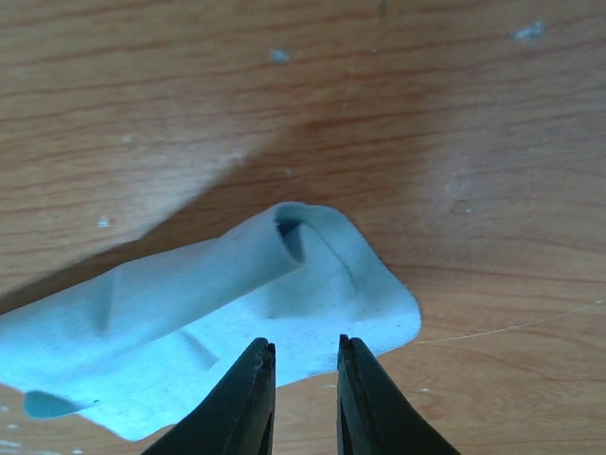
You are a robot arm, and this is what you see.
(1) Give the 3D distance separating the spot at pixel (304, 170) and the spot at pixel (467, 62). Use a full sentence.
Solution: The real-world distance between the spot at pixel (304, 170) and the spot at pixel (467, 62) is approximately 3.6 centimetres.
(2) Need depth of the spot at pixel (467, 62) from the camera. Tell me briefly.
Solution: The depth of the spot at pixel (467, 62) is 6.5 centimetres.
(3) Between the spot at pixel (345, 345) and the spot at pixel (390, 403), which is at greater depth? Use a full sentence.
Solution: In terms of distance to the camera, between the spot at pixel (345, 345) and the spot at pixel (390, 403) the larger belongs to the spot at pixel (345, 345).
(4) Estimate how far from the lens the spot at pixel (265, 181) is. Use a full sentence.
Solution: The range from the camera to the spot at pixel (265, 181) is 8.1 centimetres.
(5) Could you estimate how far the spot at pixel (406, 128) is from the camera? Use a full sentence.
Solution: The spot at pixel (406, 128) is at a depth of 7.2 centimetres.
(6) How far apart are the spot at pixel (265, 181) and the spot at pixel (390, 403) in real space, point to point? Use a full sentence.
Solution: The straight-line distance between the spot at pixel (265, 181) and the spot at pixel (390, 403) is 4.9 centimetres.
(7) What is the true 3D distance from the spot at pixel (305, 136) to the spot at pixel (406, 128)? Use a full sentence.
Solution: The spot at pixel (305, 136) and the spot at pixel (406, 128) sit about 2.0 centimetres from each other.
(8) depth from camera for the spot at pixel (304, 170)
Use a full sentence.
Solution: The spot at pixel (304, 170) has a depth from the camera of 7.9 centimetres.
